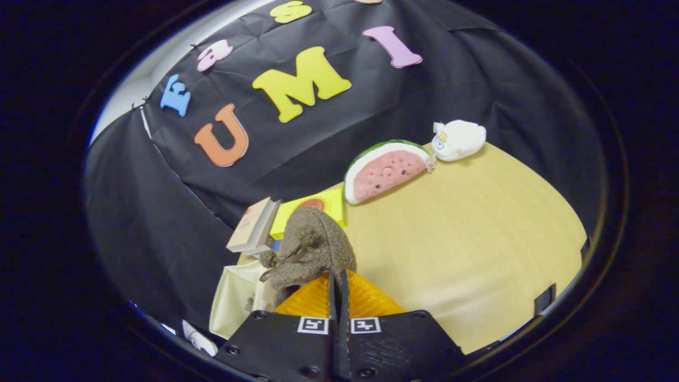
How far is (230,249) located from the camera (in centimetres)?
58.1

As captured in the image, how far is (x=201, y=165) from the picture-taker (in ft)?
2.58

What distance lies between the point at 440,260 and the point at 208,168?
3.751 feet

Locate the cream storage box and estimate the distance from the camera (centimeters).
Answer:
(232, 304), 29.5 centimeters

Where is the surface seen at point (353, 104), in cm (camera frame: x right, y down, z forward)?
(5.6, -42.9, 66.7)

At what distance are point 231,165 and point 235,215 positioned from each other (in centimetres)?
38.8

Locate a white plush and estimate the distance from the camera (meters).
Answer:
(460, 138), 0.430 meters

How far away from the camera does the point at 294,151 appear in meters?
0.78

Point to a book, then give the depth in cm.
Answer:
(253, 226), 60.1 cm

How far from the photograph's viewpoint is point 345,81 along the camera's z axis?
23.91 inches

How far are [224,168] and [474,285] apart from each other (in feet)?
3.68

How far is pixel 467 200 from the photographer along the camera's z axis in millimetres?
362

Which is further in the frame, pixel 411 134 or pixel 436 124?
pixel 411 134

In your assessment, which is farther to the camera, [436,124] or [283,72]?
[283,72]

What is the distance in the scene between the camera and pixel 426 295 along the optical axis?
0.751 ft

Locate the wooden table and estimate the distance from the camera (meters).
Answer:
[471,239], 0.275 meters

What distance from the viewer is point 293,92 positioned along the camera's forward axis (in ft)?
2.06

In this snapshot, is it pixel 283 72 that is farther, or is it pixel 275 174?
pixel 275 174

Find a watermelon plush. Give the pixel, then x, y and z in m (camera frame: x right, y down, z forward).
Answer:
[384,172], at (0.134, -0.065, 0.511)

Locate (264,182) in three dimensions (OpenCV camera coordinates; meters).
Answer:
(-0.395, -0.052, 0.866)

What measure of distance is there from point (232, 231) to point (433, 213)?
1.17 meters

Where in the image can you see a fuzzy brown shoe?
(314, 250)

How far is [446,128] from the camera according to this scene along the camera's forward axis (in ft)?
1.53
